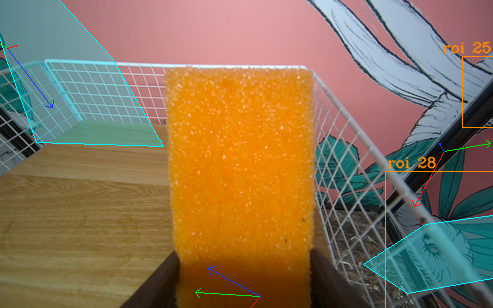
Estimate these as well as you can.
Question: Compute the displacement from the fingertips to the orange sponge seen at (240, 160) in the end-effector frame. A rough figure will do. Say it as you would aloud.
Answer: left: zero centimetres, up: six centimetres, back: zero centimetres

